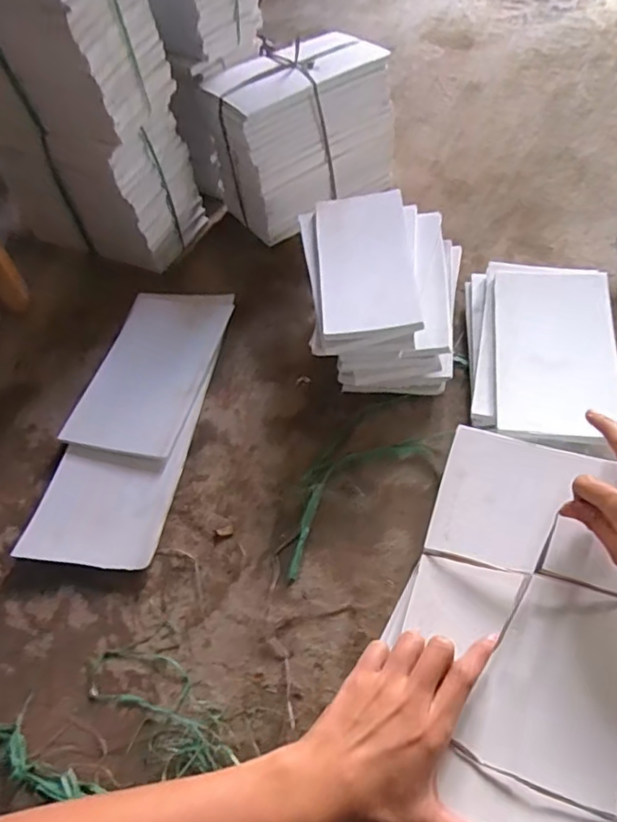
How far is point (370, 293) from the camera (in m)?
0.76
